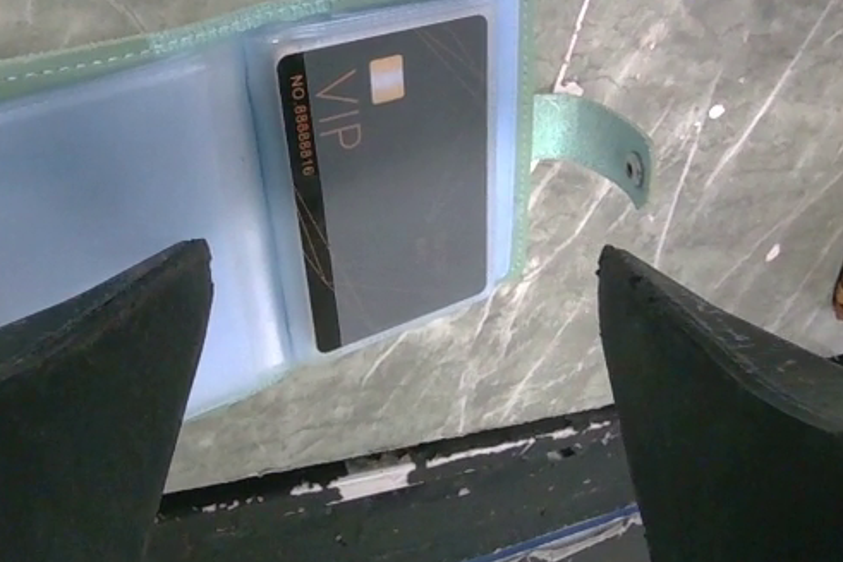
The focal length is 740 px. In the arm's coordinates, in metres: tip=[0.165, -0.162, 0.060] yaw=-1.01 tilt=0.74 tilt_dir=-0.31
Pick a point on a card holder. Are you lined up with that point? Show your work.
Card holder: pixel (320, 129)
Spot straight below the gripper: (317, 189)
Gap right in the picture ≈ 0.001 m
Gap up in the picture ≈ 0.015 m
Picture right, in the arm's axes = (cos(yaw), sin(yaw)) = (cos(-1.01), sin(-1.01)) = (0.532, -0.847)
Picture up, in the arm's axes = (-sin(yaw), cos(yaw)) = (0.847, 0.532)
Move = gap right × picture right + gap up × picture up = 0.001 × (0.532, -0.847) + 0.015 × (0.847, 0.532) = (0.013, 0.007) m
Target = tip + move = (0.165, -0.162) + (0.013, 0.007) = (0.178, -0.155) m
Distance to move = √(0.013² + 0.007²) = 0.015 m
Lined up (within 0.02 m)? 0.015 < 0.02, so yes
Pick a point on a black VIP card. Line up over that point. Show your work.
Black VIP card: pixel (387, 95)
Spot straight below the gripper: (317, 189)
Gap right in the picture ≈ 0.018 m
Gap up in the picture ≈ 0.021 m
Picture right, in the arm's axes = (cos(yaw), sin(yaw)) = (cos(-1.01), sin(-1.01)) = (0.532, -0.847)
Picture up, in the arm's axes = (-sin(yaw), cos(yaw)) = (0.847, 0.532)
Move = gap right × picture right + gap up × picture up = 0.018 × (0.532, -0.847) + 0.021 × (0.847, 0.532) = (0.027, -0.004) m
Target = tip + move = (0.165, -0.162) + (0.027, -0.004) = (0.192, -0.166) m
Distance to move = √(0.027² + (-0.004)²) = 0.027 m
Lined up before moving (within 0.02 m)? 0.027 ≥ 0.02, so no
